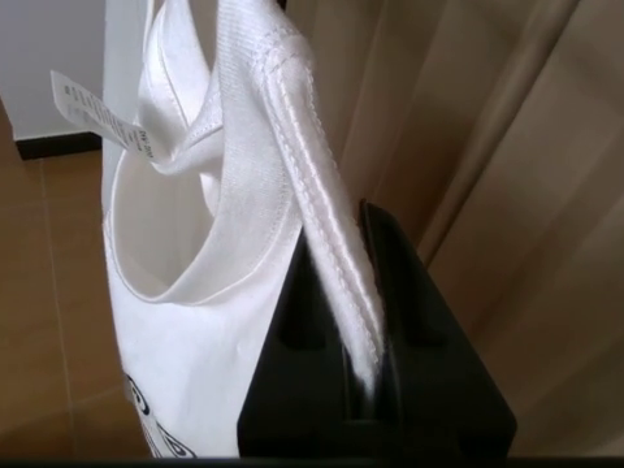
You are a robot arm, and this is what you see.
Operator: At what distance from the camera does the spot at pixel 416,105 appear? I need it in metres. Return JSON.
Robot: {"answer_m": 0.829}
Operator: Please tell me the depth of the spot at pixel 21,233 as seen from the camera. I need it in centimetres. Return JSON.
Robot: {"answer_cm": 155.1}
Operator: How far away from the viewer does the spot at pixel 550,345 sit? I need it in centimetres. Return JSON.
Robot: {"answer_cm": 71.6}
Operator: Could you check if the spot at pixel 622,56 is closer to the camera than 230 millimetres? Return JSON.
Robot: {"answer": false}
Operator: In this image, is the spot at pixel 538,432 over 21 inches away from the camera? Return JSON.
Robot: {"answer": true}
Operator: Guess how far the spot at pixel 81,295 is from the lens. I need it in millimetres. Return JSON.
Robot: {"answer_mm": 1423}
